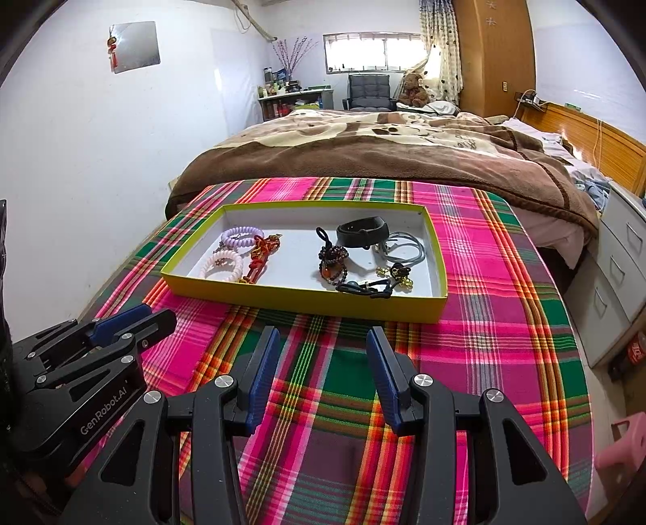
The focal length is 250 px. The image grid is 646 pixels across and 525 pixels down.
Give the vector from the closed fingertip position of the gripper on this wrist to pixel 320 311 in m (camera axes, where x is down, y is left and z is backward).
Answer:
(-0.003, 0.002, -0.078)

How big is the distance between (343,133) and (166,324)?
1.015 m

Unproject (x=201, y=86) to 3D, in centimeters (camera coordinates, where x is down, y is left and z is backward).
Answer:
(-148.3, 96.3, -140.7)

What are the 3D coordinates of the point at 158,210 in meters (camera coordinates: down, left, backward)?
(-0.404, 1.084, -1.369)

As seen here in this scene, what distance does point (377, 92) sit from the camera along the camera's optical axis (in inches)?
83.57

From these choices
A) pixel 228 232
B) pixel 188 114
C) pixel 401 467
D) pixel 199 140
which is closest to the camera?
pixel 401 467

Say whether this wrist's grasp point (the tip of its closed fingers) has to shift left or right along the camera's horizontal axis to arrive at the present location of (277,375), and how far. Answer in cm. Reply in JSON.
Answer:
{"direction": "left", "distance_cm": 3.4}

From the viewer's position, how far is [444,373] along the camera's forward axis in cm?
15.7

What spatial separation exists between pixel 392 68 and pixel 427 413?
3163 millimetres

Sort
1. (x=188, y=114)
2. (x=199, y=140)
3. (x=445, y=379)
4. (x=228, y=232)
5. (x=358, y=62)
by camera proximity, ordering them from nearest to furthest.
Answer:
(x=445, y=379), (x=228, y=232), (x=188, y=114), (x=199, y=140), (x=358, y=62)

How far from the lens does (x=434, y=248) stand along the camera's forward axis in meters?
0.228

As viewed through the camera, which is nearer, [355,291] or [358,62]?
[355,291]

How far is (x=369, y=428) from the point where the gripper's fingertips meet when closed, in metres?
0.073

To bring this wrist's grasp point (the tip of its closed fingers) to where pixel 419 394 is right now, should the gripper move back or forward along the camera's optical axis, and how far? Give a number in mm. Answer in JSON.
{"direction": "back", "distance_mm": 59}

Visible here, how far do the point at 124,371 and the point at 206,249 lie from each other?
0.250 meters

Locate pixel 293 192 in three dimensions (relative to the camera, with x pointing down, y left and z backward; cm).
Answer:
(-13.4, 4.8, -40.9)

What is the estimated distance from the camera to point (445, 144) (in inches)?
32.93

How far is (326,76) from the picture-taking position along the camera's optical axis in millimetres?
2238

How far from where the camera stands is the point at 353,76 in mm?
2105

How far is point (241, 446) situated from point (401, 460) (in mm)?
105

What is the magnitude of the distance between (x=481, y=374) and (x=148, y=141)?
1826mm

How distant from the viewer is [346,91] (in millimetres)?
2320

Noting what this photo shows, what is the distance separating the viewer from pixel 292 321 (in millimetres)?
211

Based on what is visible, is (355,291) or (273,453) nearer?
(273,453)

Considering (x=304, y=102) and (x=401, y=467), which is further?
(x=304, y=102)

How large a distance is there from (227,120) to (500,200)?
7.449 ft

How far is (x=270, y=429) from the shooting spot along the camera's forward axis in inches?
5.59
